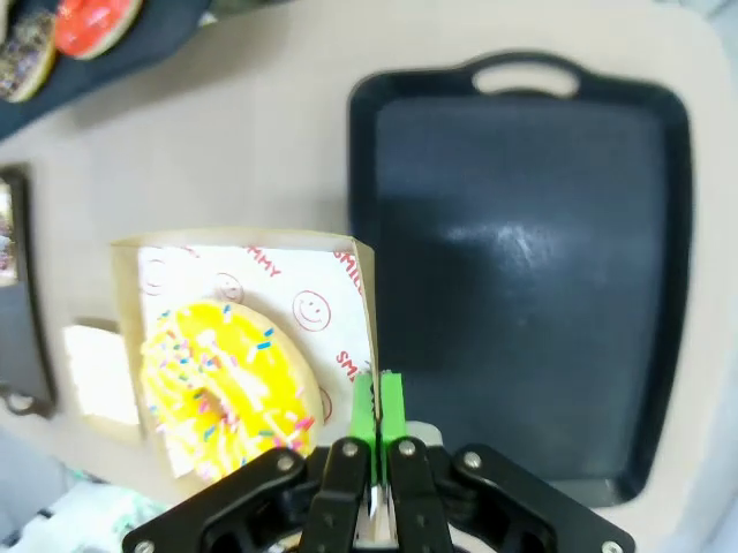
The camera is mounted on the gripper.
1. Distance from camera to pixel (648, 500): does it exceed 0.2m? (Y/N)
Y.
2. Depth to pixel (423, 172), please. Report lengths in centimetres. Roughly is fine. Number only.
33
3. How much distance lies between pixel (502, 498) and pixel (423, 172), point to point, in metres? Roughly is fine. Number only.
0.28
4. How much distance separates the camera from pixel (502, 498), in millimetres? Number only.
83
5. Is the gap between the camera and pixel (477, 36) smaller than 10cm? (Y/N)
N.
